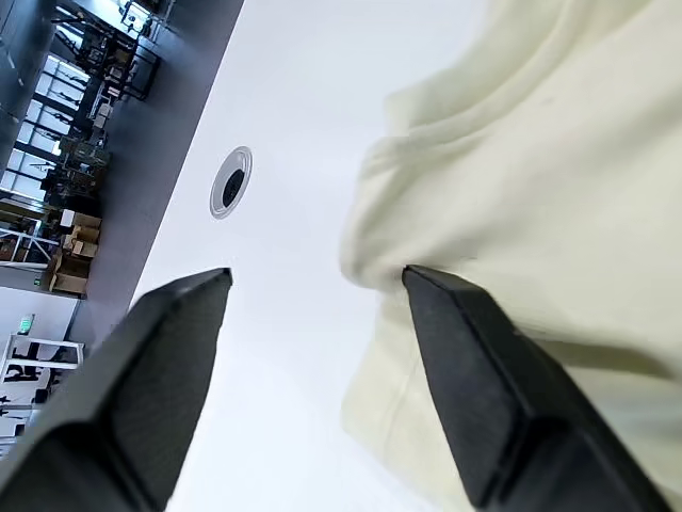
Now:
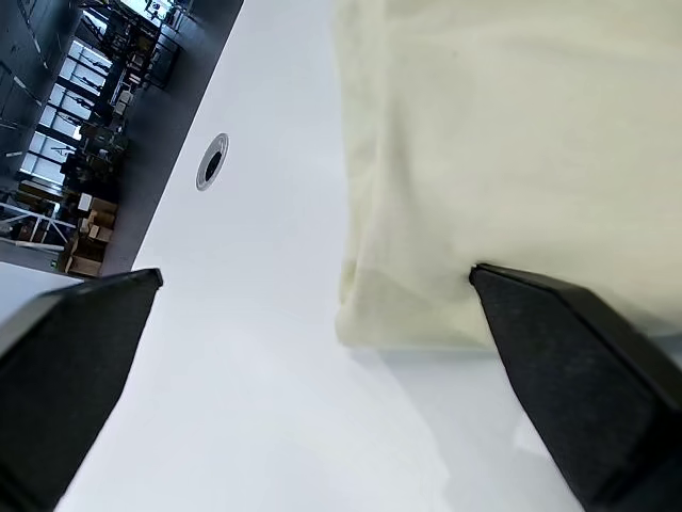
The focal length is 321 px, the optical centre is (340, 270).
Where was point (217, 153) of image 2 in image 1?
[238, 170]
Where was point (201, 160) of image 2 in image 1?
[215, 178]
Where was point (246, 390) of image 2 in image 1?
out of view
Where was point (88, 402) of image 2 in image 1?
on the gripper
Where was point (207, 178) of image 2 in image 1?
[223, 200]
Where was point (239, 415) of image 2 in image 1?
out of view
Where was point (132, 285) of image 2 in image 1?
on the gripper
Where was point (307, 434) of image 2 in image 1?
out of view
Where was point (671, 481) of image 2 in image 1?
on the gripper
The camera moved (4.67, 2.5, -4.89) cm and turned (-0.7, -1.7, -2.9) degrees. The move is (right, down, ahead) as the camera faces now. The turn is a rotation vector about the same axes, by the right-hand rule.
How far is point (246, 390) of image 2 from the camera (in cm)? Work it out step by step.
In image 1: out of view, so can't triangulate
Estimated depth: about 19.2 cm
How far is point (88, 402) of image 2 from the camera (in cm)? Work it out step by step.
In image 1: it moves with the camera, so can't triangulate
Estimated depth: about 6.8 cm
